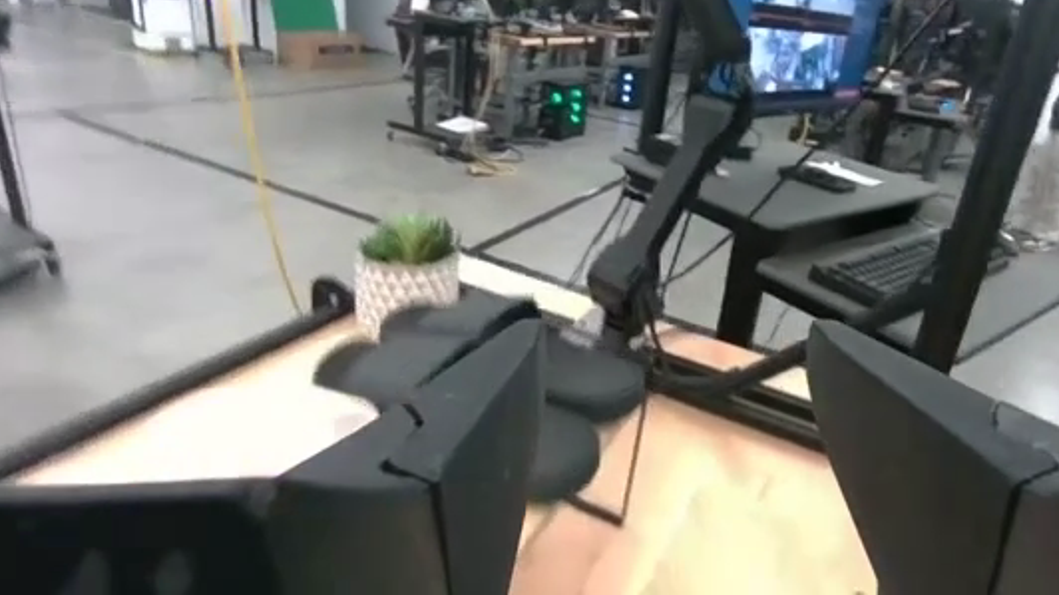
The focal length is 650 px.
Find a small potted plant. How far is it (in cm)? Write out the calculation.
Position in the image: (407, 263)
Opposite edges: (357, 274), (456, 274)
Apparent span = 456 - 357 = 99 px
True span ~ 12.2 cm
Distance from the camera = focal length * true span / apparent span = 650 * 12.2 / 99 = 80.1 cm
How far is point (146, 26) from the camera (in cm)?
549.0
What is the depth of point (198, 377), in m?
0.731
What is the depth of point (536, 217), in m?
3.632
